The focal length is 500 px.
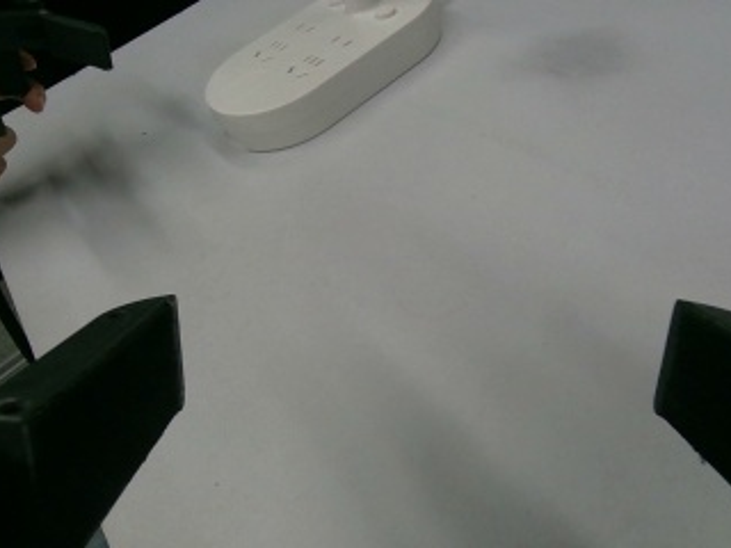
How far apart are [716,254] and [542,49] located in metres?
0.178

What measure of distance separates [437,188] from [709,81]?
0.493ft

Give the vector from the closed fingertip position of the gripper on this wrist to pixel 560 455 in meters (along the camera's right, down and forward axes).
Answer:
(0.058, 0.054, 0.056)

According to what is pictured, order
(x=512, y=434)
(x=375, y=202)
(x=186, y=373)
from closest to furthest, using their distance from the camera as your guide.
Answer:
1. (x=512, y=434)
2. (x=186, y=373)
3. (x=375, y=202)

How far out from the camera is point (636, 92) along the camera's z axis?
0.264m

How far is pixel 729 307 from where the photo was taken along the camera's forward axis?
0.182 meters

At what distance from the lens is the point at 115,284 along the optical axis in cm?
28.6

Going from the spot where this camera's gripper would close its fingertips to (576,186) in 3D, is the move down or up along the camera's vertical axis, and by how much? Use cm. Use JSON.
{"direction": "up", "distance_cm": 5.1}

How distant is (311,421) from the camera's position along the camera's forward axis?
20.2 cm

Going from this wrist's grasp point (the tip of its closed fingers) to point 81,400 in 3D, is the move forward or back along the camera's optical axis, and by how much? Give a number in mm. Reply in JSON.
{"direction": "back", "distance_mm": 47}

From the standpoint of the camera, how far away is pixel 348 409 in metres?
0.200

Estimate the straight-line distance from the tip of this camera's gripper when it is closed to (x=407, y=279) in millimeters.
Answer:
119

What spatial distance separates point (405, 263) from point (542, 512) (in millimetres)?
119

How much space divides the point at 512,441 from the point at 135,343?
14.1 centimetres

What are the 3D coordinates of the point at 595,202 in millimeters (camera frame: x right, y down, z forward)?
(106, -33, 228)

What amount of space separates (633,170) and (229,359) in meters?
0.210

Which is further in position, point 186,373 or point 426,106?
point 426,106

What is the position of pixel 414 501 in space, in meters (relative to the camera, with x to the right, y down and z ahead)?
(0.017, 0.080, 0.173)

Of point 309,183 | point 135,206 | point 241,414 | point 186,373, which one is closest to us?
point 241,414

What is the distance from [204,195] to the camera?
31.5cm

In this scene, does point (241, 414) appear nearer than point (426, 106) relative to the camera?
Yes

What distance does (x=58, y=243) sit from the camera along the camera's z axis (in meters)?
0.328

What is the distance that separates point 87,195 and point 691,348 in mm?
378

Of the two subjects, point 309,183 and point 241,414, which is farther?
point 309,183

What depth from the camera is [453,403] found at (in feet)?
0.623

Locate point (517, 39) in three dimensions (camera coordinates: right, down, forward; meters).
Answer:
(0.100, -0.154, 0.324)

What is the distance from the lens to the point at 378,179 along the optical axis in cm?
27.9
